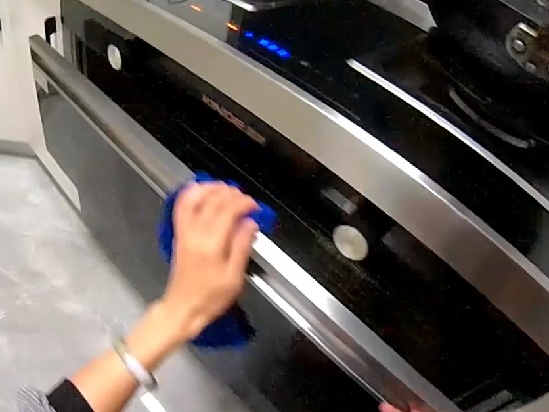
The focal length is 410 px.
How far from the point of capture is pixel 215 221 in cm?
38.4

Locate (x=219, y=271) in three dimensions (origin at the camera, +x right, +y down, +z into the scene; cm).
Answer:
(-5.2, 6.3, 38.2)

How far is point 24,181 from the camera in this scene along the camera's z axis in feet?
3.70

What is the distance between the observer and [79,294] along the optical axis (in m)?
0.96

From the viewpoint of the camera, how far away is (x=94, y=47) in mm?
663

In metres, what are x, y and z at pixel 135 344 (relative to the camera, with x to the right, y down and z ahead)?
(-0.130, 0.136, 0.359)

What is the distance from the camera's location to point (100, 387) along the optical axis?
325 millimetres

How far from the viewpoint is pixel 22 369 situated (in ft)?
2.62

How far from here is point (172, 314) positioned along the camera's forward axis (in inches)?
14.71

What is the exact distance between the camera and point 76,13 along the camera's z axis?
2.154ft

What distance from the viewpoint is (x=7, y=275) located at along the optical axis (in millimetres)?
917
